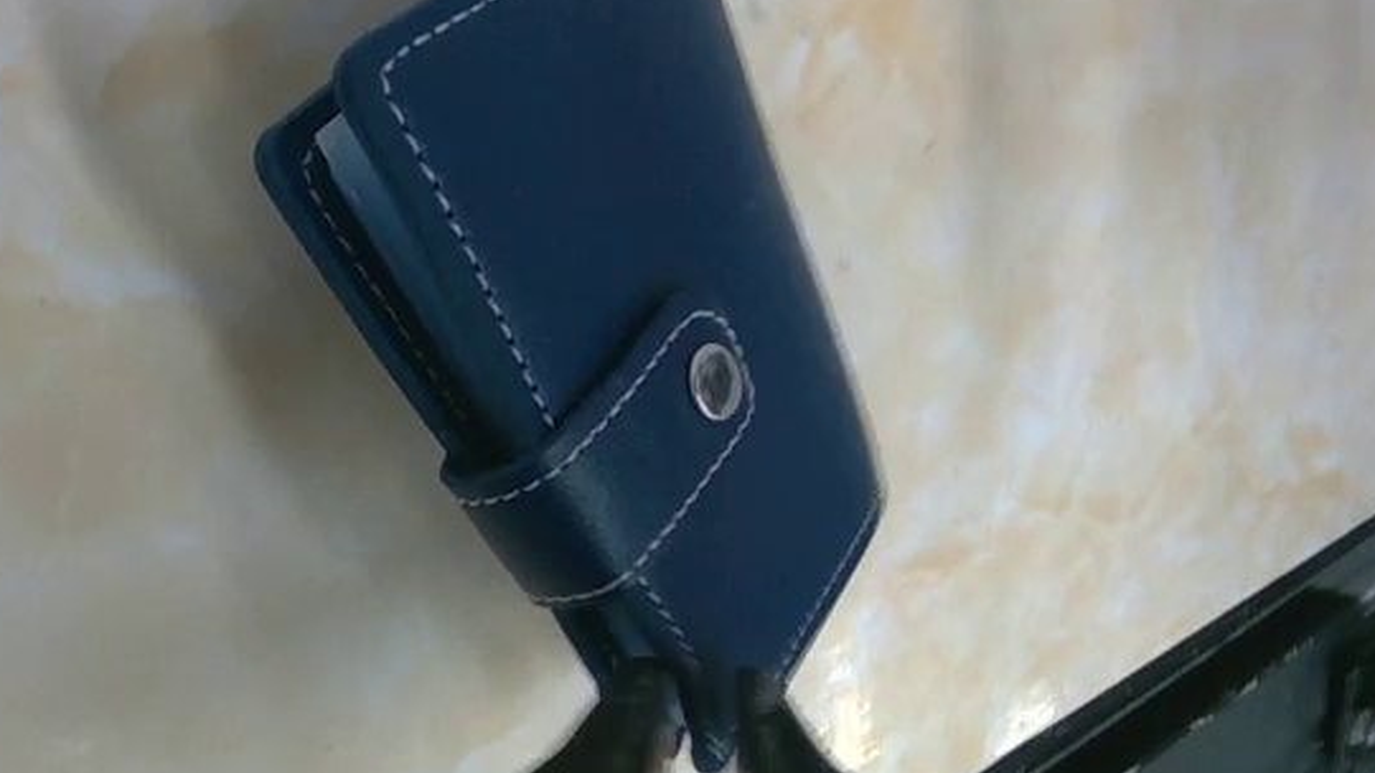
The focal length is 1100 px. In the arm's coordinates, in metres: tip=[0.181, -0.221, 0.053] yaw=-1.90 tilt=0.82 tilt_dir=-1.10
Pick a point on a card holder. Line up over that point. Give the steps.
Card holder: at (519, 176)
Spot straight below the gripper: (540, 604)
Error right in the image ≈ -0.024 m
Error up in the image ≈ 0.066 m
Image right, in the arm's axes = (cos(yaw), sin(yaw)) = (cos(-1.90), sin(-1.90)) = (-0.323, -0.946)
Image up, in the arm's axes = (-sin(yaw), cos(yaw)) = (0.946, -0.323)
Move = error right × image right + error up × image up = -0.024 × (-0.323, -0.946) + 0.066 × (0.946, -0.323) = (0.070, 0.001) m
Target = tip + move = (0.181, -0.221) + (0.070, 0.001) = (0.251, -0.220) m
Length of the move = √(0.070² + 0.001²) = 0.070 m
Lined up to begin with (within 0.02 m)? 0.070 ≥ 0.02, so no
